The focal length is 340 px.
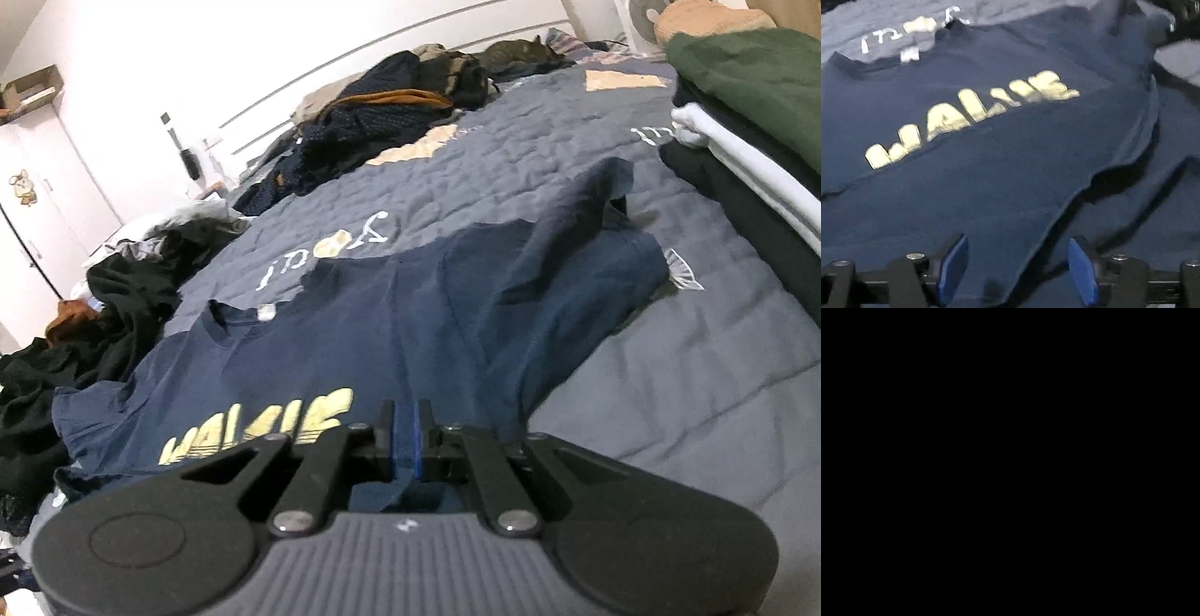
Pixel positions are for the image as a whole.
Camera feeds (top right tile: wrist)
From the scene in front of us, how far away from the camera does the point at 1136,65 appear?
1.282 ft

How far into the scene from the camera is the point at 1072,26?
1.534ft

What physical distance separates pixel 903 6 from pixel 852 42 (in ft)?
0.620

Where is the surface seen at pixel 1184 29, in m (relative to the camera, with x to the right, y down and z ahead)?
(0.155, -0.112, 0.260)

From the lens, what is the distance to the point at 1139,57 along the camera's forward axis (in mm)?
402

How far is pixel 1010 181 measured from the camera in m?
0.255

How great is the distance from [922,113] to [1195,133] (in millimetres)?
272

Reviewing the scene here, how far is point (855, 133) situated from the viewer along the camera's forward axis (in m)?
0.320

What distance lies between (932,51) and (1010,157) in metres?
0.235

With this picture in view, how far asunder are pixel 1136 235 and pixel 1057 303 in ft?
0.255

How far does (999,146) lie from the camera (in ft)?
0.940

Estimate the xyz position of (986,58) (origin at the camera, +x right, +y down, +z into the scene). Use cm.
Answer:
(-3.0, -12.2, 42.3)

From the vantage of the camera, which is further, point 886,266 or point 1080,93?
point 1080,93

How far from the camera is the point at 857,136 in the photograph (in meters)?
0.318

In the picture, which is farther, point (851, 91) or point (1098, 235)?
point (851, 91)

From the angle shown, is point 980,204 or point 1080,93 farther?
point 1080,93

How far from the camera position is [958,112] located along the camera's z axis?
0.331 m

